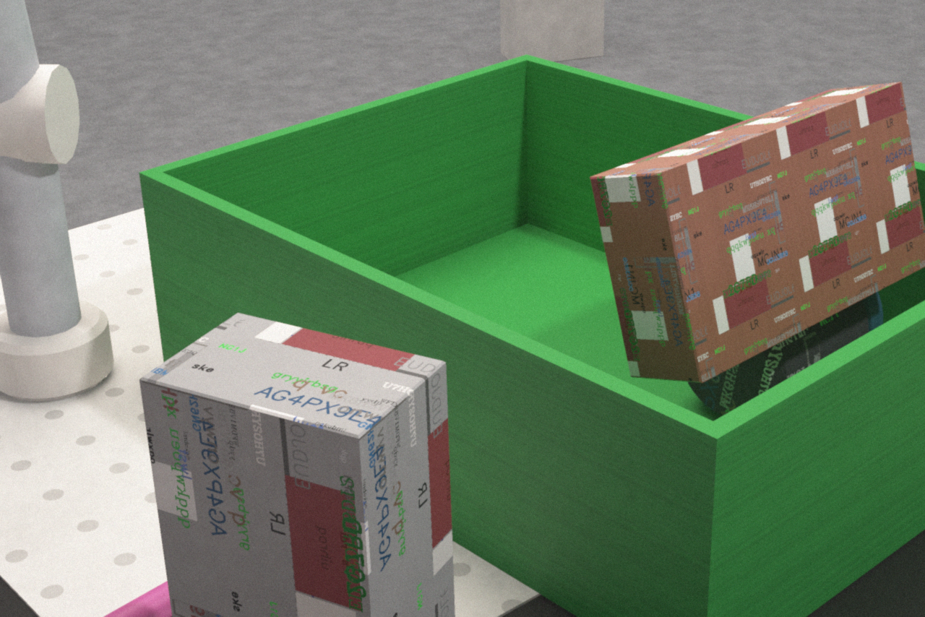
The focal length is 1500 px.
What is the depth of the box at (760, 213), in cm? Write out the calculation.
Actual size ~ 10.4 cm
Opposite edges: (728, 126), (803, 330)
Apparent size = sqrt((803 - 728)**2 + (330 - 126)**2) = 217 px
Depth = focal length * actual size / apparent size = 1500 * 10.4 / 217 = 71.9 cm
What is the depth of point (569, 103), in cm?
97.4
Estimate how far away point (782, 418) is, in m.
0.584
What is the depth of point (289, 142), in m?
0.876
